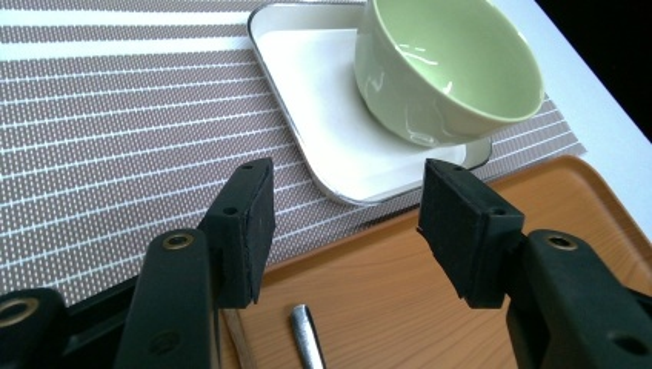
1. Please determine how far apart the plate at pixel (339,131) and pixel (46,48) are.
around 6.3 in
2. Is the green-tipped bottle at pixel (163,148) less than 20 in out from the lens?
not in view
